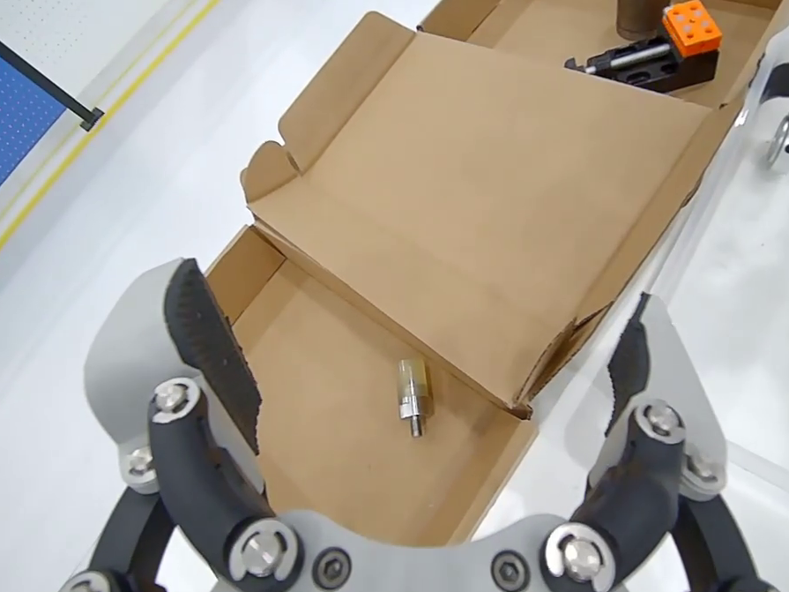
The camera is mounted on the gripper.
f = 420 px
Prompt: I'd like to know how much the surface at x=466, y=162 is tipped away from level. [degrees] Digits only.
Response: 4

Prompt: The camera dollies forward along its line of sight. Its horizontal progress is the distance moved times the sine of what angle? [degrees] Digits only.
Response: 31

